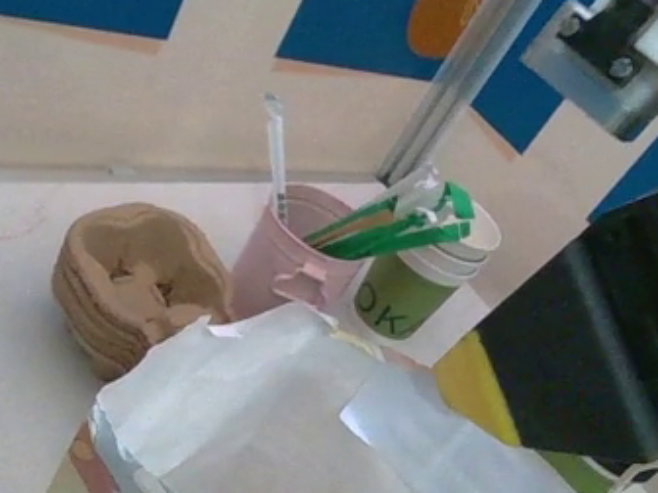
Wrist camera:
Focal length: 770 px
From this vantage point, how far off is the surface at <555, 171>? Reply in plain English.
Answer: Somewhere near 88.1 centimetres.
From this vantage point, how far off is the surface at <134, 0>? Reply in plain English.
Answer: Somewhere near 63.9 centimetres.
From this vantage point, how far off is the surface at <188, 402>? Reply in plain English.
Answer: Somewhere near 25.0 centimetres.
